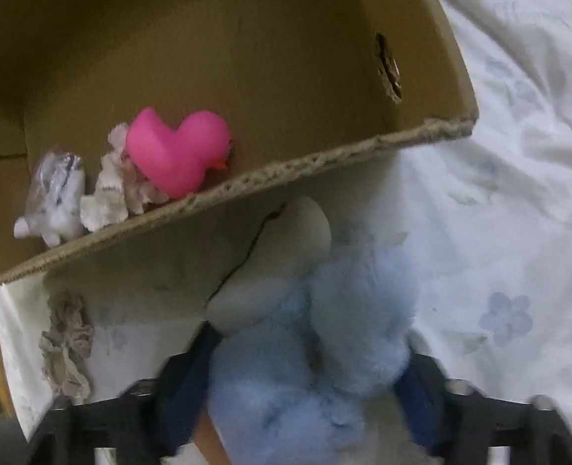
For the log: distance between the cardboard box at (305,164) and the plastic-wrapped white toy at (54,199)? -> ~7.8 inches
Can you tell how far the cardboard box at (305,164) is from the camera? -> ~2.0 inches
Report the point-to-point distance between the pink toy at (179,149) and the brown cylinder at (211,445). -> ~5.5 inches
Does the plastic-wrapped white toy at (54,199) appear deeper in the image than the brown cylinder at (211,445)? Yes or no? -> Yes
